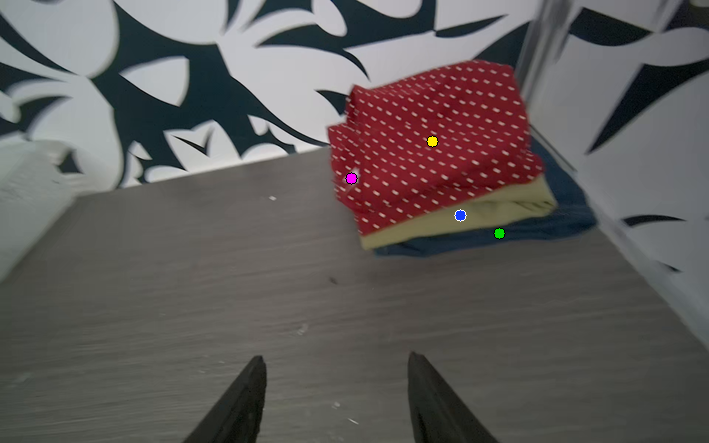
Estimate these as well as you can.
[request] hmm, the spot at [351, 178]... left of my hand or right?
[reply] Right
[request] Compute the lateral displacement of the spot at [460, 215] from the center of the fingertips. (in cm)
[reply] Right by 12.6 cm
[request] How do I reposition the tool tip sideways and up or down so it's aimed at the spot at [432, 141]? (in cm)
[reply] Right by 10.2 cm and up by 4.2 cm
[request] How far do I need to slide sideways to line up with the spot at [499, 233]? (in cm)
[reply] Right by 17.6 cm
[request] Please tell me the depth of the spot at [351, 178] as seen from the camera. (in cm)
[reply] 26.6 cm
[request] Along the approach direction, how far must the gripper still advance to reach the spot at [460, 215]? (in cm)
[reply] 16.7 cm
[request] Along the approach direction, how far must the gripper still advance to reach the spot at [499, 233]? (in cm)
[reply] 17.1 cm
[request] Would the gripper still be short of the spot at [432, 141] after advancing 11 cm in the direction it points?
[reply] Yep
